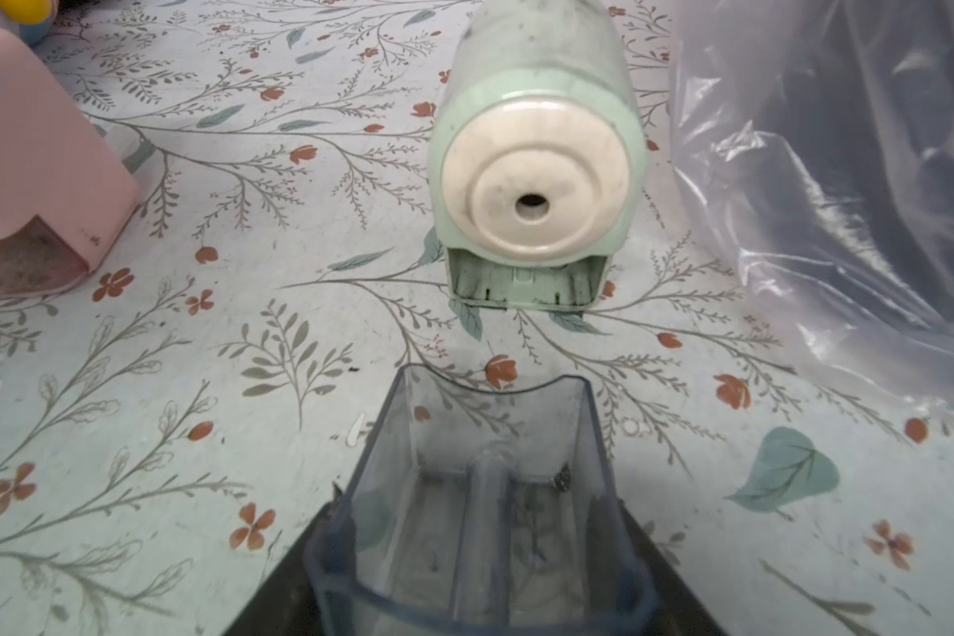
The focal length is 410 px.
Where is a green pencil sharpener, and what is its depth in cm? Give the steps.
Position in the image: (537, 145)
Opposite edges: (431, 136), (646, 151)
Apparent size = sqrt((646 - 431)^2 + (151 - 136)^2) = 216 px
Actual size: about 5.2 cm
Distance = focal length * actual size / apparent size = 410 * 5.2 / 216 = 9.9 cm
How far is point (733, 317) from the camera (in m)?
0.158
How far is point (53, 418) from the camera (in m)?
0.149
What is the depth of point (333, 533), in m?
0.081
